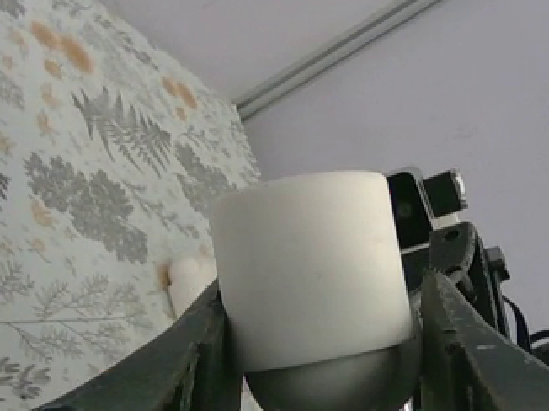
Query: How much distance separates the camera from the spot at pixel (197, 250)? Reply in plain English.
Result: The distance between the lens and the spot at pixel (197, 250) is 67.2 cm.
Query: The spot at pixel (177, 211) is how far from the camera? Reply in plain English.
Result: The distance from the camera to the spot at pixel (177, 211) is 67.6 cm.
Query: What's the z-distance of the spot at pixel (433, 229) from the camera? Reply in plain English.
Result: The spot at pixel (433, 229) appears at a camera distance of 35.1 cm.
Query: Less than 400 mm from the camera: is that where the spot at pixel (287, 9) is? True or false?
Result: False
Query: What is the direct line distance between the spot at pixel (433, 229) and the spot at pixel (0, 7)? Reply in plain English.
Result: From the spot at pixel (433, 229) to the spot at pixel (0, 7) it is 43.1 cm.
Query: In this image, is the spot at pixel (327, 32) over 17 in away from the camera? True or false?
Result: True
